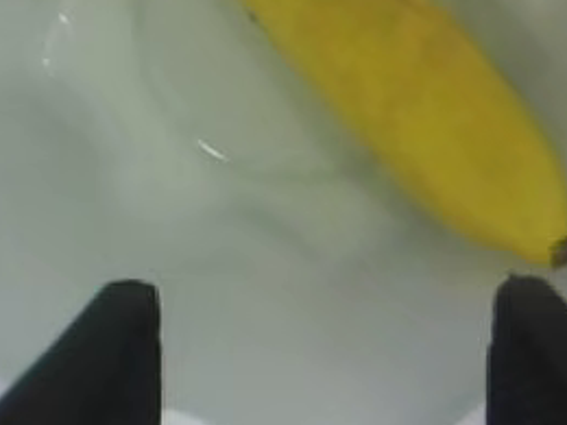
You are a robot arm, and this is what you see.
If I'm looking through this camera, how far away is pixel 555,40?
0.279 m from the camera.
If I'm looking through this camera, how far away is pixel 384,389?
0.262 m from the camera.
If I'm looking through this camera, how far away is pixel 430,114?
0.244 m from the camera.
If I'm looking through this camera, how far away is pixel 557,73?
0.276 m from the camera.
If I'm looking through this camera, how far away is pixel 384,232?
0.282 m from the camera.
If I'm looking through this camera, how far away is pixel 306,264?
0.284 m from the camera.
